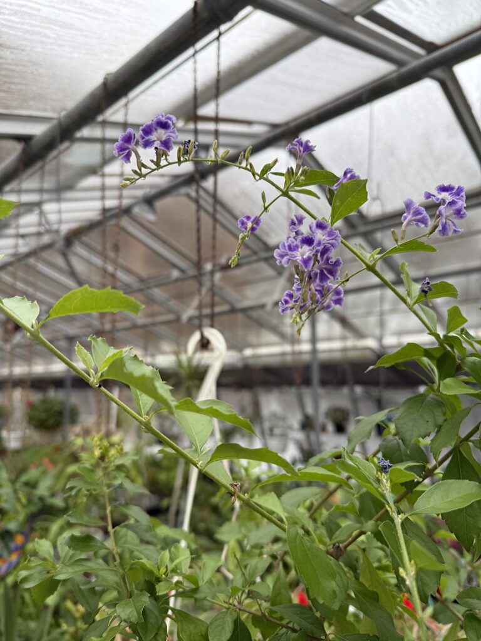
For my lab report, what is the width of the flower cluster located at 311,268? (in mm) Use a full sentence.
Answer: To fit around the flower cluster located at 311,268, the fingers should spread 40mm.
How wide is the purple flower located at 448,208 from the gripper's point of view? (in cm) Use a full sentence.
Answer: The estimated width of the purple flower located at 448,208 is 2.5cm.
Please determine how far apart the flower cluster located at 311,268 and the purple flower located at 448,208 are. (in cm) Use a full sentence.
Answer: The estimated distance from the purple flower located at 448,208 to the flower cluster located at 311,268 is 9.5cm.
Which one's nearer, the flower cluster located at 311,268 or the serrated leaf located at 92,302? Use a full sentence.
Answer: Weighing the flower cluster located at 311,268 against the serrated leaf located at 92,302 for camera distance, the nearer is the serrated leaf.
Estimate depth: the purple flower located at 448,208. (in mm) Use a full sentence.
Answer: The distance from the camera to the purple flower located at 448,208 is 454mm.
